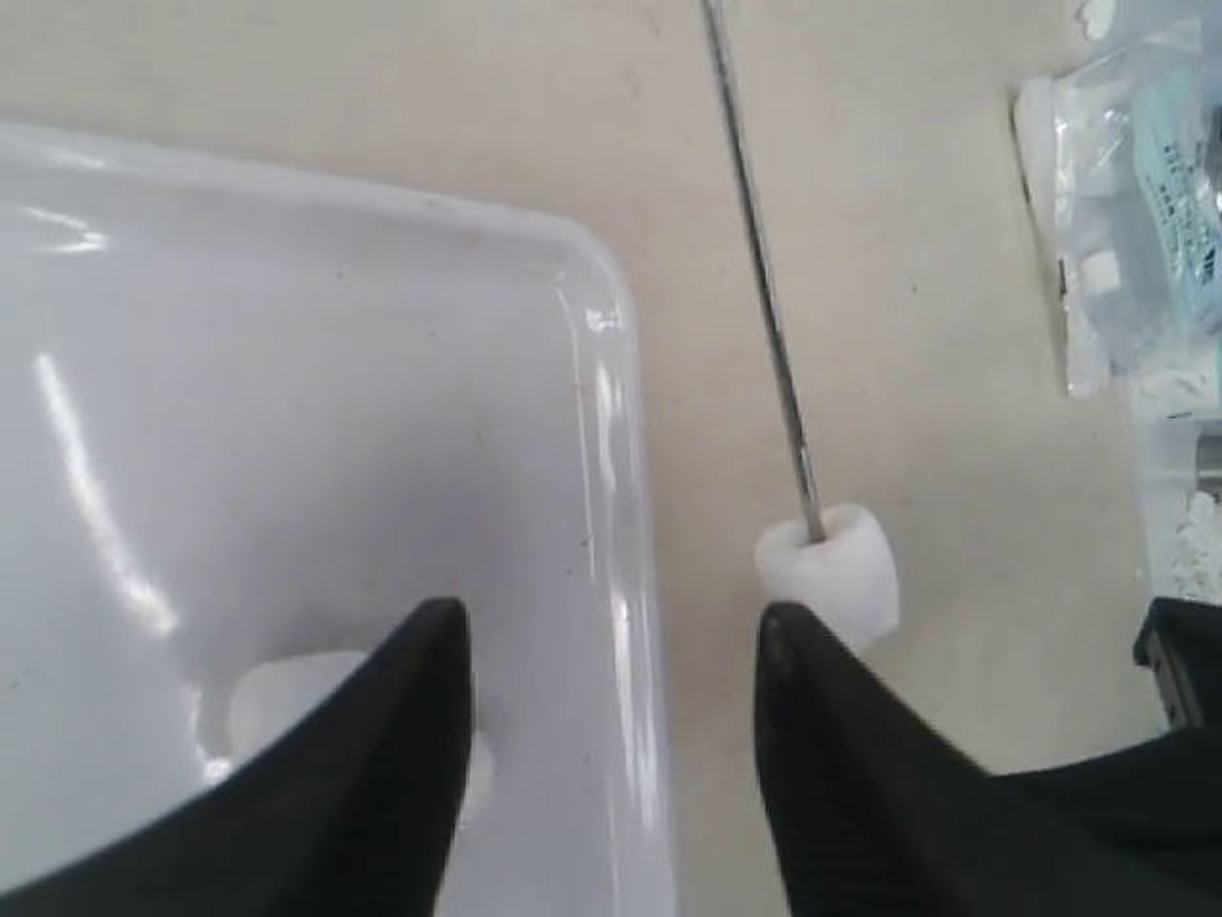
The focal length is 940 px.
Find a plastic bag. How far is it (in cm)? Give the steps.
Pixel: (1135, 205)
Edge pixels: (1117, 52), (1151, 369)
Size in pixels = sqrt((1151 - 1117)**2 + (369 - 52)**2) = 319 px
Actual size ~ 22.0 cm
Distance = focal length * actual size / size in pixels = 940 * 22.0 / 319 = 64.8 cm
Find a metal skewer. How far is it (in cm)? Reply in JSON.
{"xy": [812, 497], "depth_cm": 37.0}
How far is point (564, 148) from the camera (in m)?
0.280
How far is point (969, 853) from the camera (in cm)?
6.7
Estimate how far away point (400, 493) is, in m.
0.222
